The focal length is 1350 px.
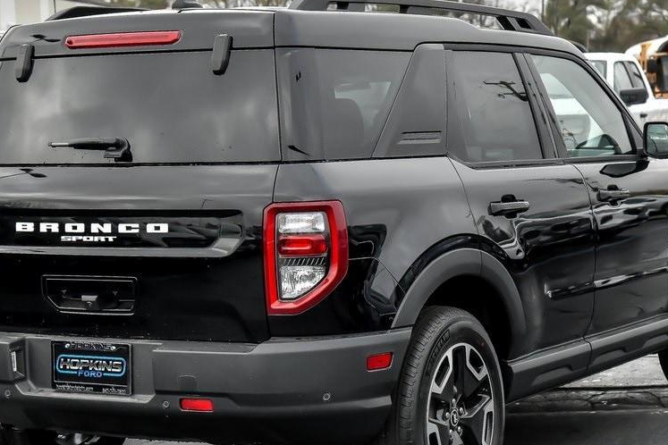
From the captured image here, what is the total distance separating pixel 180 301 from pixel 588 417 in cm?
298

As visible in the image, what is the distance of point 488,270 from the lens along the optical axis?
499cm

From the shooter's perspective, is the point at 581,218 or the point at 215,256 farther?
the point at 581,218

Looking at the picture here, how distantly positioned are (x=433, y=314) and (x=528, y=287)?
0.66m

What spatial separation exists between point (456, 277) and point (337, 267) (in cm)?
74

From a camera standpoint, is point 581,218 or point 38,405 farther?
point 581,218

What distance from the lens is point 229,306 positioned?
4326 millimetres

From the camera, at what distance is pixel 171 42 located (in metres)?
4.60

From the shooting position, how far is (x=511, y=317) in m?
5.19

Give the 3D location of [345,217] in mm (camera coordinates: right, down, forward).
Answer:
(37, -16, 4326)

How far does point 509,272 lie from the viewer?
5.14 metres

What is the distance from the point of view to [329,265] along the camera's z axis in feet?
14.1

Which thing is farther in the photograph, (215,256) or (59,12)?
(59,12)

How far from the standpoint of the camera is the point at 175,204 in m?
4.39

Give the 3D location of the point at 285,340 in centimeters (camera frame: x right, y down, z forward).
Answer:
(-15, 38, 429)

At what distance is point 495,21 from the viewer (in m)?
6.19

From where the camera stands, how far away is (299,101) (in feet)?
14.5

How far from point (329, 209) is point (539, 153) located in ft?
5.12

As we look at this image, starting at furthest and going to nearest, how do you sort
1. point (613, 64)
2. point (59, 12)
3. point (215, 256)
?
1. point (613, 64)
2. point (59, 12)
3. point (215, 256)

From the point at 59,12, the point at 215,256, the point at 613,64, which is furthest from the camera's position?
the point at 613,64

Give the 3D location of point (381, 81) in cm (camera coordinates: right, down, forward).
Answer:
(17, -50, 482)

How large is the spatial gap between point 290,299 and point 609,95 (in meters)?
2.67

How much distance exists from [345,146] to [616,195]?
1.86 meters
